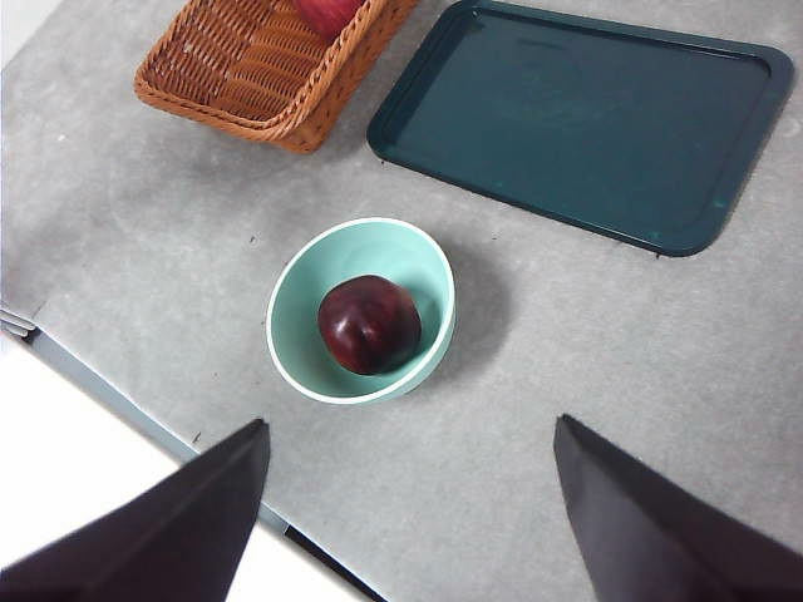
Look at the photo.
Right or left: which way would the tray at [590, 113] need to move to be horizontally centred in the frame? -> Left
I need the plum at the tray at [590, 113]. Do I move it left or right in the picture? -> Right
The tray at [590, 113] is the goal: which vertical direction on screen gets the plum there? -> Up
